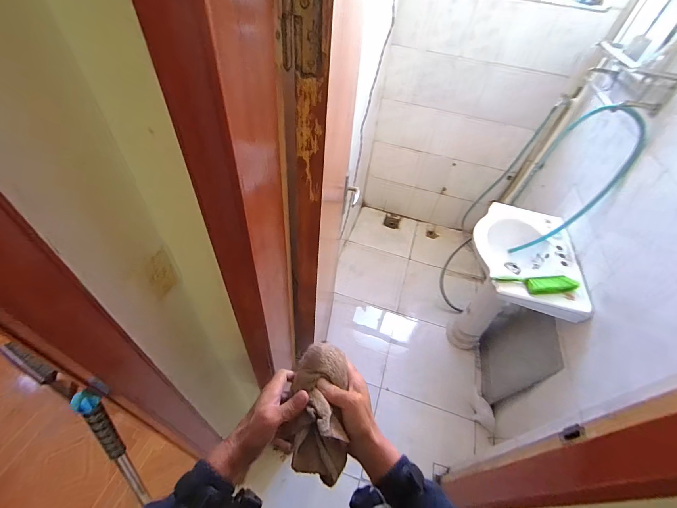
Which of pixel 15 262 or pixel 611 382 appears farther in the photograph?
pixel 611 382

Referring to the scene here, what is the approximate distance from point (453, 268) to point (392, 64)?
1.393 metres

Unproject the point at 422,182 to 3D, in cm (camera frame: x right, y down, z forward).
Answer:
(64.2, -54.4, 228.9)

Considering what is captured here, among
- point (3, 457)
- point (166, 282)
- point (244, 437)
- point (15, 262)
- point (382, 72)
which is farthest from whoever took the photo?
point (382, 72)

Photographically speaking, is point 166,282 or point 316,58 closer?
point 316,58

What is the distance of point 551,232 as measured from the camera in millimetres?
1332

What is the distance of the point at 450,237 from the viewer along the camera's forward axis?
231.0cm

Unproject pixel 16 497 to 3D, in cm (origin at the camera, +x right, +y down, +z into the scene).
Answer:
(-134.6, 101.7, 124.6)

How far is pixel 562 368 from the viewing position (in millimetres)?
1140

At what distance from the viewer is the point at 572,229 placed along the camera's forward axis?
1276 millimetres

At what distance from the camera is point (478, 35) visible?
1.590 m

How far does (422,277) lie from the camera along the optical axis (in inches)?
79.44

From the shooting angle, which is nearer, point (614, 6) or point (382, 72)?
point (614, 6)

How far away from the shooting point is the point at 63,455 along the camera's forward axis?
129.8cm

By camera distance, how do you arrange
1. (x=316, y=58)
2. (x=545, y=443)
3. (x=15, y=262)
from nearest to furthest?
(x=15, y=262) < (x=316, y=58) < (x=545, y=443)

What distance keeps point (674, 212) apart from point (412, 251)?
4.980 ft

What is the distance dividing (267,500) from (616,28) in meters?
2.536

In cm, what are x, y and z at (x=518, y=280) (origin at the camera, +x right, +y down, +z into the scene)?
(69.1, 10.3, 114.5)

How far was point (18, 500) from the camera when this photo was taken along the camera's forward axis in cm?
124.5

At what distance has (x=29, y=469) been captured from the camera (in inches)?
50.04

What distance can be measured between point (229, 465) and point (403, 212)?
228.3 centimetres

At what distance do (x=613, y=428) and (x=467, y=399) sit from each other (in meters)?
1.049

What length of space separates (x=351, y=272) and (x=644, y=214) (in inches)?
58.47
